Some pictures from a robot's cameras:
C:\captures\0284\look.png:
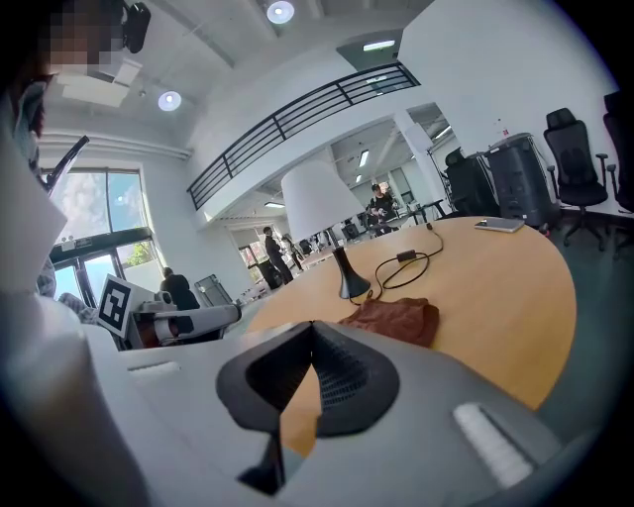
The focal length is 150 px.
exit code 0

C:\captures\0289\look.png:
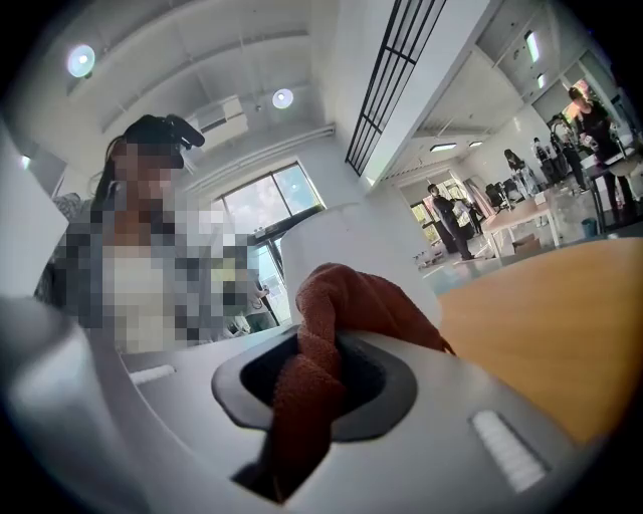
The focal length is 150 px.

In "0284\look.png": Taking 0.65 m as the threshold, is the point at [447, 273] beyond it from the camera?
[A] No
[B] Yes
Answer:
A
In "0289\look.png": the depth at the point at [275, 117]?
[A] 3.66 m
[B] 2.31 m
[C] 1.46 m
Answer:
A
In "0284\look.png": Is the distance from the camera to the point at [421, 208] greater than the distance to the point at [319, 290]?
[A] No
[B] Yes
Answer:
B
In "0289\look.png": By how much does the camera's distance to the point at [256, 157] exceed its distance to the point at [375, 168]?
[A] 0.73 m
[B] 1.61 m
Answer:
A
